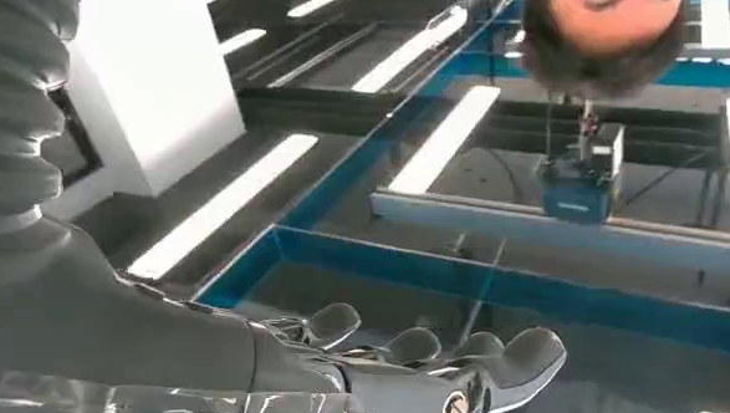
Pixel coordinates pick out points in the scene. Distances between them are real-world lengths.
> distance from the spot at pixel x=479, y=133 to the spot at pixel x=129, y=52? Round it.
~206cm.
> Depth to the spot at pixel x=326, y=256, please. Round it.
~255cm.
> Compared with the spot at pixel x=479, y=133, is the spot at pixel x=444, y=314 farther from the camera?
No.
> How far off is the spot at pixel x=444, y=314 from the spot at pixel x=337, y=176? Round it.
~91cm.
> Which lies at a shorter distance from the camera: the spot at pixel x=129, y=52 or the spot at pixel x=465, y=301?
The spot at pixel x=465, y=301.
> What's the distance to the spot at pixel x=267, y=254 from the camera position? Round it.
~252cm.
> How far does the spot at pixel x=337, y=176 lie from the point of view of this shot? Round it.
~279cm.
